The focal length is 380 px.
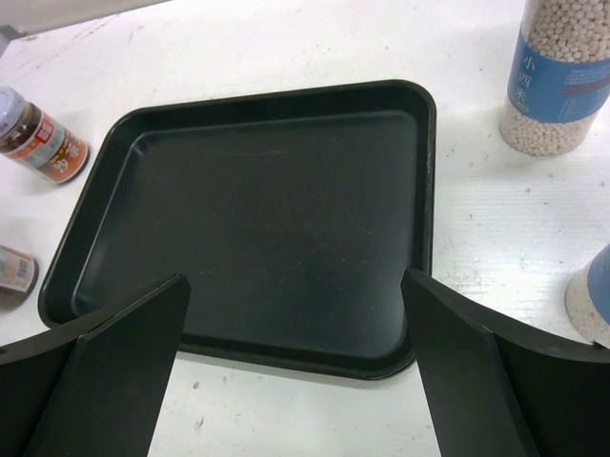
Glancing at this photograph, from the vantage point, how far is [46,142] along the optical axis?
1.278ft

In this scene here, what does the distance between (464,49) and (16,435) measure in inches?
15.32

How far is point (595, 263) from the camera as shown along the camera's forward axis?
19.7cm

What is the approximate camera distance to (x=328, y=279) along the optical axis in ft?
0.94

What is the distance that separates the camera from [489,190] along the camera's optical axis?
0.28 meters

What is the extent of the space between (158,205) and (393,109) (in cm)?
24.1

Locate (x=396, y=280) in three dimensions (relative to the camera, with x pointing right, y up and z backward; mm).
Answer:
(64, -35, -270)

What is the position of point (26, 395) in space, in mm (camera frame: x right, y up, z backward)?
(-49, -29, -65)

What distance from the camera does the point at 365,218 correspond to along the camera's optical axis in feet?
0.97

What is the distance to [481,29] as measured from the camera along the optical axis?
0.34 m

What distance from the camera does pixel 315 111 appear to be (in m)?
0.35

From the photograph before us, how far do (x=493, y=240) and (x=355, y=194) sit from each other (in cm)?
10.9

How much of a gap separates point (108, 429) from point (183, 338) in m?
0.22

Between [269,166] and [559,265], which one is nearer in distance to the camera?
[559,265]

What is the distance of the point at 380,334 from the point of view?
0.26 m

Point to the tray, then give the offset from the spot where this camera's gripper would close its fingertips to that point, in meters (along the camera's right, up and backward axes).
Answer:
(428, 190), offset (0.092, 0.049, -0.119)

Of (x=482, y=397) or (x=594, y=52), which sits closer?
(x=482, y=397)

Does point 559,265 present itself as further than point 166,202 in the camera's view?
No
